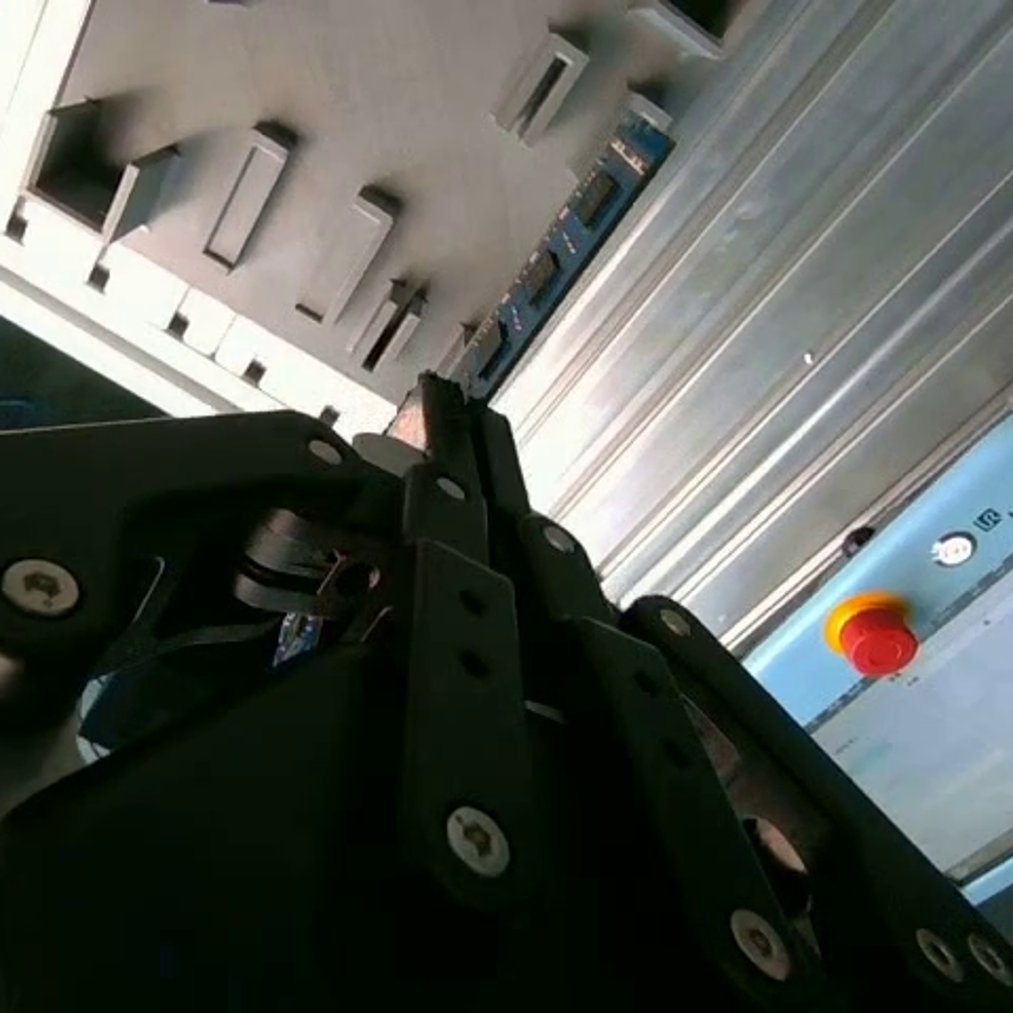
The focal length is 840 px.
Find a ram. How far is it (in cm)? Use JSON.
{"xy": [577, 222], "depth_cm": 15.7}
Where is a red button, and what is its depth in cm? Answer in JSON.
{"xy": [872, 636], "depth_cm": 35.7}
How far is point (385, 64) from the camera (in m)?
0.309
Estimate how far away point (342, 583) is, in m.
0.117
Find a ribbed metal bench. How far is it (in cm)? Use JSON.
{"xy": [819, 277], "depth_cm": 34.0}
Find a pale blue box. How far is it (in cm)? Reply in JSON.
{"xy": [988, 657], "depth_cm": 38.8}
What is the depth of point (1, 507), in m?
0.081
